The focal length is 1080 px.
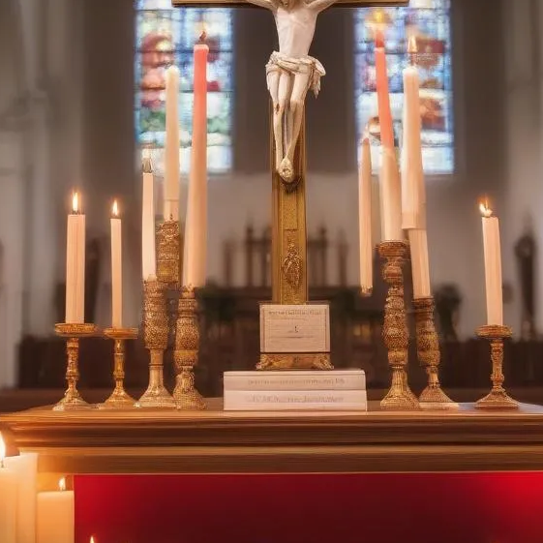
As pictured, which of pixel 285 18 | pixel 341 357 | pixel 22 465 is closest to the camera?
pixel 22 465

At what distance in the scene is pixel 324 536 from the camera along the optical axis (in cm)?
228

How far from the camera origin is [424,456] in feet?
6.94

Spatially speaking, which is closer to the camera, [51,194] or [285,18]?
[285,18]

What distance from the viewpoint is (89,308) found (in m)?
9.53

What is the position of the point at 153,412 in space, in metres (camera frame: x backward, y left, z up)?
(-2.28, 0.25, -0.30)

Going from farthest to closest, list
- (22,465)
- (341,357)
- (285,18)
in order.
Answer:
1. (341,357)
2. (285,18)
3. (22,465)

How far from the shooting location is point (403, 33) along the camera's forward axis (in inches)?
393

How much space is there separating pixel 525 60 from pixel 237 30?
8.89 feet

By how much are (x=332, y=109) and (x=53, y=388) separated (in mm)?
3587

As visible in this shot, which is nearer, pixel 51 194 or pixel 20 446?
pixel 20 446

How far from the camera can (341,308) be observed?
9.20 metres

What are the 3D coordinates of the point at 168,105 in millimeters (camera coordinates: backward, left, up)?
(-2649, 252, 409)

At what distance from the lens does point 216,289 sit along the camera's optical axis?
9.40 meters

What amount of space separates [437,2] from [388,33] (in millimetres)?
699

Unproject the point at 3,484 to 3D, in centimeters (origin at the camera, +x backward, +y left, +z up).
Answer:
(-201, 50, -39)

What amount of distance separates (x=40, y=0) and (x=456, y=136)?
4.06m

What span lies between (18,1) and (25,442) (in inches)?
323

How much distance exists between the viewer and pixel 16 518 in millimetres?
2058

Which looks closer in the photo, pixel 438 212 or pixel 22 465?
pixel 22 465

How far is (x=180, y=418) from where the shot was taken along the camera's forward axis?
214cm

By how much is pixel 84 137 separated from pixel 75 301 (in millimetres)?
7750

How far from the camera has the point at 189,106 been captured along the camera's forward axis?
31.7 feet
